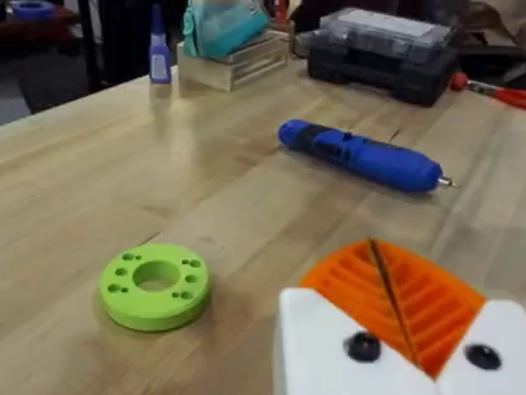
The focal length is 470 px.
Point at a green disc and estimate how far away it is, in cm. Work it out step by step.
Position in the image: (153, 284)
Endpoints: (99, 287), (209, 287)
Size in the image = 209 − 99 = 110 px
True size ≈ 8.7 cm
Distance from the camera = focal length × true size ÷ size in the image = 470 × 8.7 ÷ 110 = 37.2 cm
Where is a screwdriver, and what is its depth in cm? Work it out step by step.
Position in the image: (398, 167)
Endpoints: (280, 128), (453, 185)
Size in the image = √((453 − 280)² + (185 − 128)²) = 182 px
True size ≈ 22.6 cm
Distance from the camera = focal length × true size ÷ size in the image = 470 × 22.6 ÷ 182 = 58.4 cm
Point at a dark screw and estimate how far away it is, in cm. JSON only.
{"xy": [481, 354], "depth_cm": 13.7}
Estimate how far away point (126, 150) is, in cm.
59.0
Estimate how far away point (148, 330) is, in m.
0.363
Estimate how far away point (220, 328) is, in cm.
37.1
